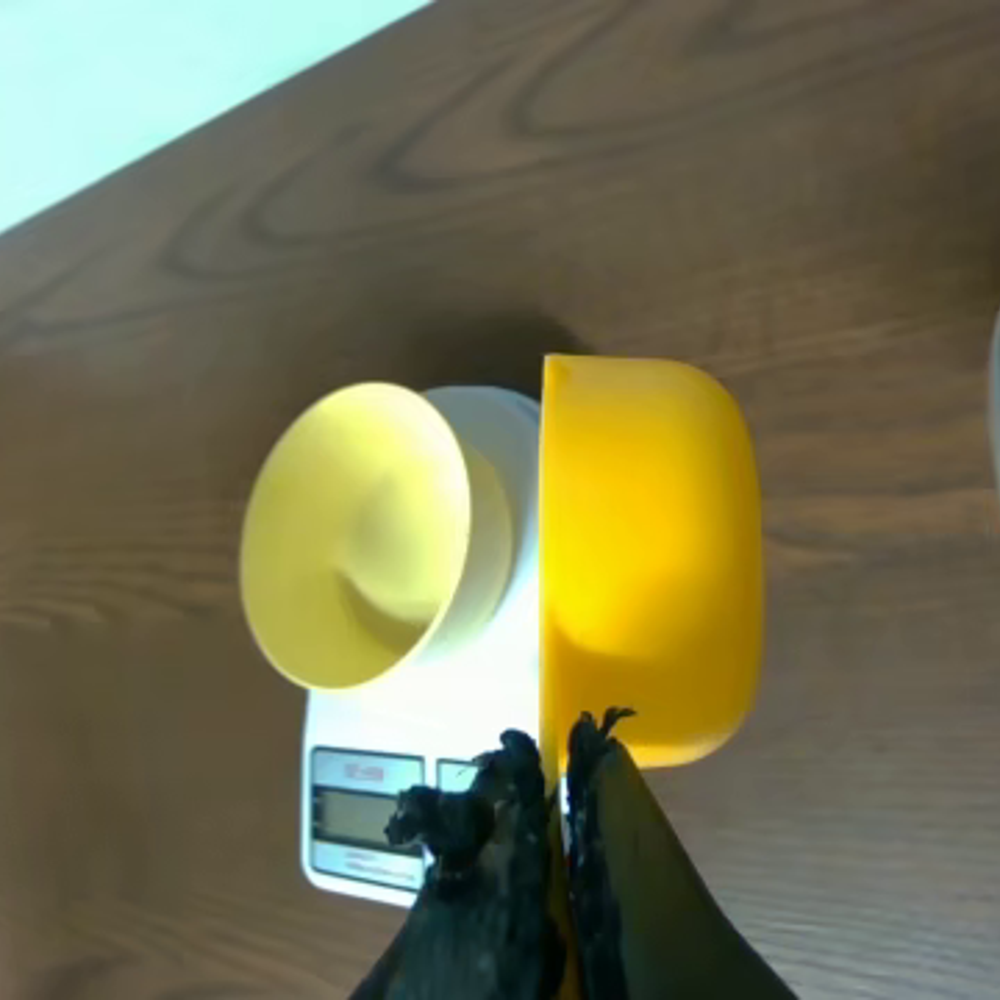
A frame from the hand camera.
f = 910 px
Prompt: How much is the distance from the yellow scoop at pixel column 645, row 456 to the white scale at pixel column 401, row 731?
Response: Approximately 29.6 cm

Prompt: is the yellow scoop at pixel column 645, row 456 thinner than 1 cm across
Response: No

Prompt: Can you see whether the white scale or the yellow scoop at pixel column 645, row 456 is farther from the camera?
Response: The white scale

